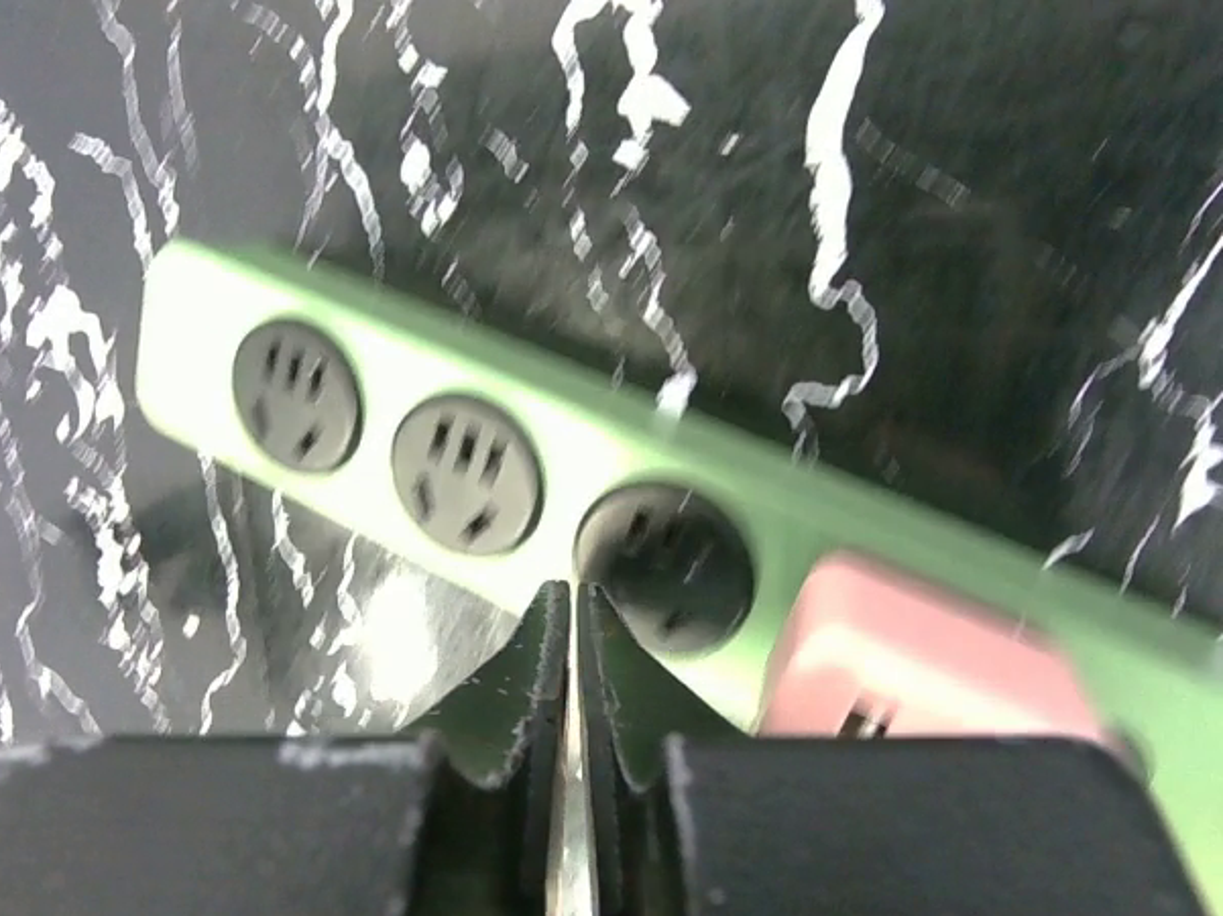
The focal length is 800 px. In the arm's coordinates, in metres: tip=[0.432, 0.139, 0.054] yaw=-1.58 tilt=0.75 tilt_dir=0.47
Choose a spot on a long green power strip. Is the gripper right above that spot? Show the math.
Long green power strip: at (1148, 666)
Where the gripper would land: (641, 544)
Gap right in the picture ~ 0.095 m
Gap up in the picture ~ -0.003 m
Picture right, in the arm's axes = (cos(yaw), sin(yaw)) = (cos(-1.58), sin(-1.58)) = (-0.009, -1.000)
Picture up, in the arm's axes = (-sin(yaw), cos(yaw)) = (1.000, -0.009)
Move = gap right * picture right + gap up * picture up = 0.095 * (-0.009, -1.000) + (-0.003) * (1.000, -0.009) = (-0.004, -0.095) m
Target = tip + move = (0.432, 0.139) + (-0.004, -0.095) = (0.428, 0.044) m
Length of the move = sqrt((-0.004)**2 + (-0.095)**2) = 0.095 m
Lined up (within 0.02 m)? 0.095 >= 0.02, so no
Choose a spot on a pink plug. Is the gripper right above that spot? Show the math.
Pink plug: at (882, 656)
Where the gripper would land: (641, 544)
Gap right in the picture ~ 0.055 m
Gap up in the picture ~ 0.012 m, ignoring height (the point only appears below the landing spot because of the viewpoint)
Picture right, in the arm's axes = (cos(yaw), sin(yaw)) = (cos(-1.58), sin(-1.58)) = (-0.009, -1.000)
Picture up, in the arm's axes = (-sin(yaw), cos(yaw)) = (1.000, -0.009)
Move = gap right * picture right + gap up * picture up = 0.055 * (-0.009, -1.000) + 0.012 * (1.000, -0.009) = (0.012, -0.055) m
Target = tip + move = (0.432, 0.139) + (0.012, -0.055) = (0.444, 0.084) m
Length of the move = sqrt(0.012**2 + (-0.055)**2) = 0.056 m
Lined up (within 0.02 m)? 0.056 >= 0.02, so no
